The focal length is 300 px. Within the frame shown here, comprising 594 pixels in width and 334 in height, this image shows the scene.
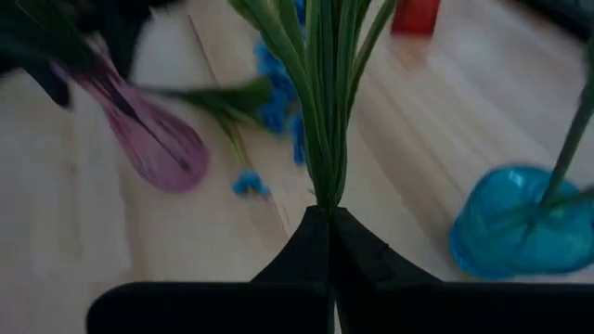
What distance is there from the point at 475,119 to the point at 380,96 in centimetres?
9.8

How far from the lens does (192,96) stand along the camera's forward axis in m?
0.36

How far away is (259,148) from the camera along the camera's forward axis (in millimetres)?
315

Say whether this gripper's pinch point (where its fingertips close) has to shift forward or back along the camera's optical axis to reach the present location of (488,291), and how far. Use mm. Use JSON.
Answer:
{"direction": "back", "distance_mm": 74}

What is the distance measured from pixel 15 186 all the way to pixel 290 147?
309 mm

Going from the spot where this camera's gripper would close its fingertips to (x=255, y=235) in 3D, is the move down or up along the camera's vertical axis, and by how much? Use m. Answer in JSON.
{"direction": "down", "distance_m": 0.041}

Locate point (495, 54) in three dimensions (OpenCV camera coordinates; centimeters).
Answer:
(22.2, -13.0, 33.9)

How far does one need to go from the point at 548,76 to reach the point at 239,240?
0.36 meters

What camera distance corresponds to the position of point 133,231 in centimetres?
28.7

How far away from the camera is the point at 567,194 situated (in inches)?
6.28

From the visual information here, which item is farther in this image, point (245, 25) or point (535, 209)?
point (245, 25)

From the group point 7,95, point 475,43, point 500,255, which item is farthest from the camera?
point 7,95

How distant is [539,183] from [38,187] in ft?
1.48

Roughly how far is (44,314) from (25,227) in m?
0.10

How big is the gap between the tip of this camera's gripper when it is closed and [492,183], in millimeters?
133

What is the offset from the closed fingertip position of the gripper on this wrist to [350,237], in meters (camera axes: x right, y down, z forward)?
(0.003, 0.000, -0.030)

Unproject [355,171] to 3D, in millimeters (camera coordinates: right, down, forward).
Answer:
(54, 2, 290)

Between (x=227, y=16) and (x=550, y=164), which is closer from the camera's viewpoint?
(x=550, y=164)

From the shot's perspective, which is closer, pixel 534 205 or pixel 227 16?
pixel 534 205

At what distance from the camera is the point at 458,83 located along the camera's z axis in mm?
325

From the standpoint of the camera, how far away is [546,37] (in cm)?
34.1

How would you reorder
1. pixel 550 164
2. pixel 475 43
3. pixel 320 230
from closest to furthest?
pixel 320 230 → pixel 550 164 → pixel 475 43

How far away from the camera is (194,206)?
29.2 centimetres

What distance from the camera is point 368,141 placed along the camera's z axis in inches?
11.96

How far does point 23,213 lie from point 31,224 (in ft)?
0.06

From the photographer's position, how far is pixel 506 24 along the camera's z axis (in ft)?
1.18

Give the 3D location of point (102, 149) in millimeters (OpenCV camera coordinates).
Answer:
(-225, -21, 339)
